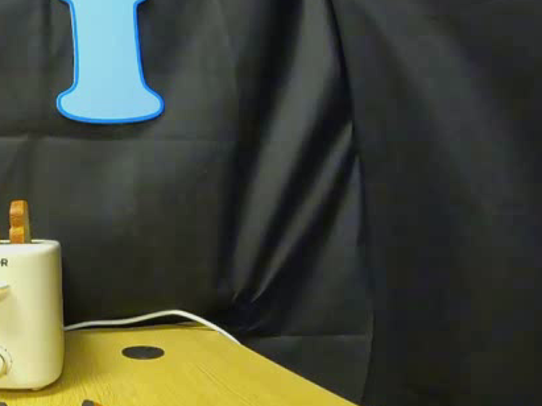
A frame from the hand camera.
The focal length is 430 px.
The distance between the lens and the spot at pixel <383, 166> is 710 mm.
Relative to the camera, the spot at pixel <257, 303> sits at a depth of 711 mm.
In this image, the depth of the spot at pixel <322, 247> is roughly 729 mm.
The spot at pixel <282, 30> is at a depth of 738 mm.
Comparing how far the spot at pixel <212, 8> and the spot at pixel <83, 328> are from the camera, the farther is the spot at pixel <212, 8>.
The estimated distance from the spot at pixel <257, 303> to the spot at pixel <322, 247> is 154 mm.
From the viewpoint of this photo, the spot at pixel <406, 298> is 673 mm away.
